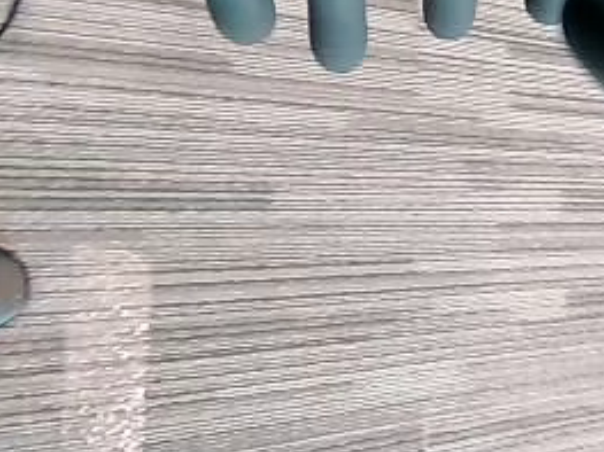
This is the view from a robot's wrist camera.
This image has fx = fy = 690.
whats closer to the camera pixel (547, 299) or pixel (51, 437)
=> pixel (51, 437)
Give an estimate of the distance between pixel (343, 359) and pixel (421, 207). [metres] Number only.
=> 0.166
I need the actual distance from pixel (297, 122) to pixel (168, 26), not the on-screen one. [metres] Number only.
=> 0.136
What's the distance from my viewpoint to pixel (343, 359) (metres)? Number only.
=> 0.664
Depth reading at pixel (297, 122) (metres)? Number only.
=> 0.665
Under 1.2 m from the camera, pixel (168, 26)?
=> Yes.
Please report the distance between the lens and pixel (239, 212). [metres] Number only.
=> 0.645
